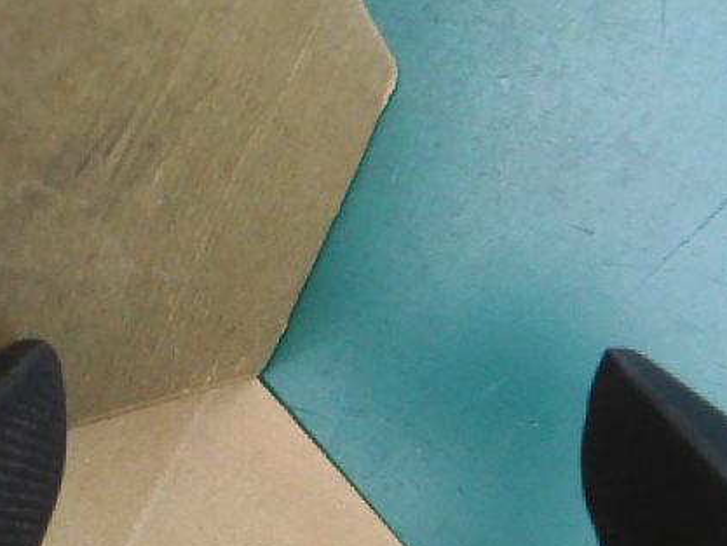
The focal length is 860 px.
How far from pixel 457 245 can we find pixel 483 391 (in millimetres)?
42

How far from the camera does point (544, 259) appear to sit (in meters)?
0.249

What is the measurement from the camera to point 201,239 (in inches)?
6.65

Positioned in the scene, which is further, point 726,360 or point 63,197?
point 726,360

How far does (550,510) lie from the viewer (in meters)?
0.247

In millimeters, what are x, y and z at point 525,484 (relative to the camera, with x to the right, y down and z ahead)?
(44, 57, 248)

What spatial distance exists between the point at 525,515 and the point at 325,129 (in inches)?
4.72

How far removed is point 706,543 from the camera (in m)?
0.095

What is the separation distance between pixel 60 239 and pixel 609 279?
6.62 inches

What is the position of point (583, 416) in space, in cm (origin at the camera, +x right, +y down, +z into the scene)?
(6.0, 3.9, 24.6)

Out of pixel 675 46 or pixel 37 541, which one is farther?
pixel 675 46

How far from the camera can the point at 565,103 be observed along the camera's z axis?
0.816 feet

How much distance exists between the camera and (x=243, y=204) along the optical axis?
0.597ft

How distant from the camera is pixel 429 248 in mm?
254

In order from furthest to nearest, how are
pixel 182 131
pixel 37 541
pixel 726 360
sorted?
1. pixel 726 360
2. pixel 182 131
3. pixel 37 541

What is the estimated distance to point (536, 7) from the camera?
0.251 meters

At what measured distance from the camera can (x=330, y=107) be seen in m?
0.210

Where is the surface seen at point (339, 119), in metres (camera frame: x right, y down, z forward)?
(-0.006, -0.040, 0.222)

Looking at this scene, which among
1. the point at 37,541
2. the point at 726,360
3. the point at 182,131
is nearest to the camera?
the point at 37,541

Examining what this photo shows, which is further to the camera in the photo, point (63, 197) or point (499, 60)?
point (499, 60)

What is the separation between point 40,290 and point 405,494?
0.157 metres

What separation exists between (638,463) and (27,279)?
0.268ft

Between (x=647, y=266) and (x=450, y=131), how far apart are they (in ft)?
0.217
